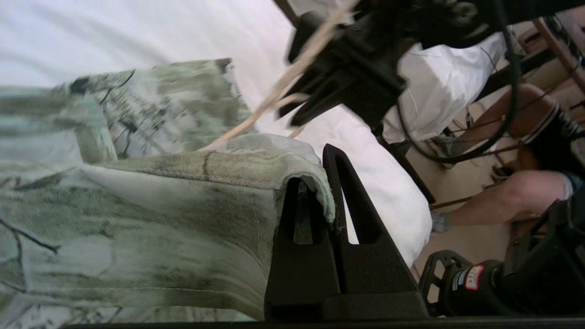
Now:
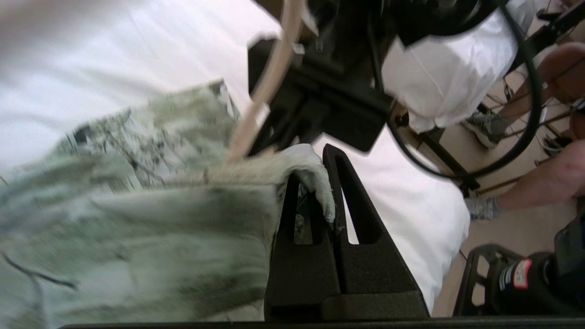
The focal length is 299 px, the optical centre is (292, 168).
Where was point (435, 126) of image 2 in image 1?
[405, 139]
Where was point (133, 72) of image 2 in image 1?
[138, 34]
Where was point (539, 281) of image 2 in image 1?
[487, 284]
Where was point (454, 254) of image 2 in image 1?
[416, 256]
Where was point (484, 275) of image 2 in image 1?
[440, 277]
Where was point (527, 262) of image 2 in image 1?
[479, 267]
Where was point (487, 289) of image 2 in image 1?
[441, 289]
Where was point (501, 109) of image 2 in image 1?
[462, 133]
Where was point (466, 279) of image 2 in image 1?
[424, 279]
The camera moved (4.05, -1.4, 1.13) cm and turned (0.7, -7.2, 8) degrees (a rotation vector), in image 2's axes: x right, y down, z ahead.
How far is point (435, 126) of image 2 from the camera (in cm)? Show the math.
Same point in image 1: (405, 139)
Lens distortion: small
With the camera's turn undone = (405, 139) rotated by (-0.7, 7.2, -8) degrees = (445, 122)
Shift in x = 445 - 435 = 10 px
Pixels from centre = 445 - 292 = 153 px
Depth = (focal length * move right - pixels from centre * move ahead) / shift = (299 * 4.05 - 153 * 1.13) / 10 = (1210.95 - 172.89) / 10 = 1038.06 / 10 = 103.8 cm
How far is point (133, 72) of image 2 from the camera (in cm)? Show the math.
Same point in image 1: (138, 34)
Lens distortion: small
With the camera's turn undone = (138, 34) rotated by (-0.7, 7.2, -8) degrees = (168, 65)
Shift in x = 168 - 133 = 35 px
Pixels from centre = 168 - 292 = -124 px
Depth = (focal length * move right - pixels from centre * move ahead) / shift = (299 * 4.05 - (-124) * 1.13) / 35 = (1210.95 - (-140.12)) / 35 = 1351.07 / 35 = 38.6 cm
